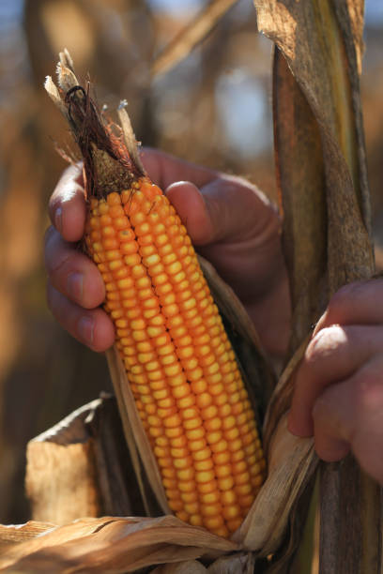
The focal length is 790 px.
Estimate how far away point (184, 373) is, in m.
0.355
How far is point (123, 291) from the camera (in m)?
0.346
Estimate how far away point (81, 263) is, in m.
0.353
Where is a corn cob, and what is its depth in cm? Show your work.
Position in the image: (165, 325)
Opposite edges: (68, 55), (233, 528)
Apparent span = √((233 - 68)² + (528 - 55)²) = 501 px
True span ≈ 22.5 cm
Distance = focal length × true span / apparent span = 790 × 22.5 / 501 = 35.5 cm
